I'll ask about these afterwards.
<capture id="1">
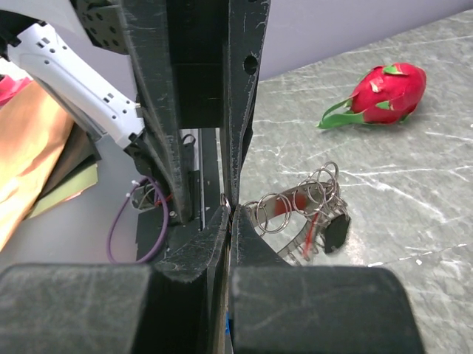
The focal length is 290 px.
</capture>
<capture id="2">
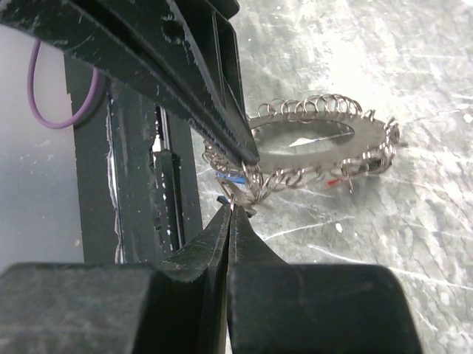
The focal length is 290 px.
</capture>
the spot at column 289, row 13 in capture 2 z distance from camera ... 300 millimeters
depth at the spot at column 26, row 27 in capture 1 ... 384 millimeters
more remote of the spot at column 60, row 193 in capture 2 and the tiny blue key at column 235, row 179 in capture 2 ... the spot at column 60, row 193 in capture 2
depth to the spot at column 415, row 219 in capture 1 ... 395 millimeters
